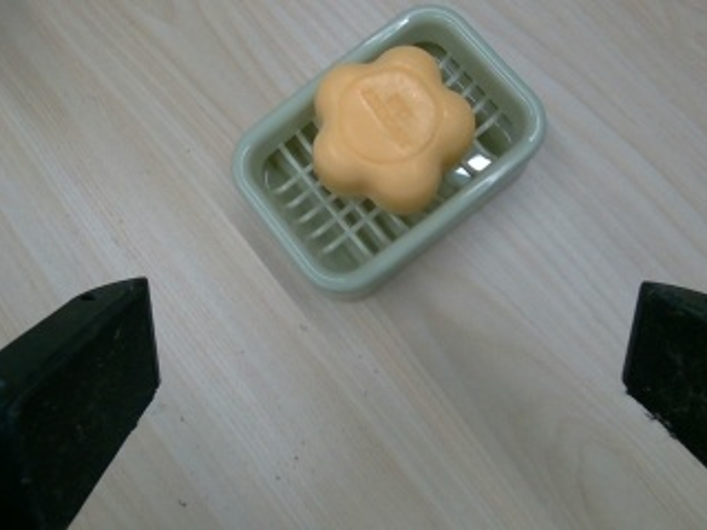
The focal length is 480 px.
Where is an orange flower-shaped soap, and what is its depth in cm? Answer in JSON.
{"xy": [394, 138], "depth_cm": 18.1}
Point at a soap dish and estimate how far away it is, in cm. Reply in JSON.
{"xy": [352, 244], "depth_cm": 21.3}
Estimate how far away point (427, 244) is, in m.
0.198
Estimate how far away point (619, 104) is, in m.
0.227
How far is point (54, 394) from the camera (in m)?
0.062
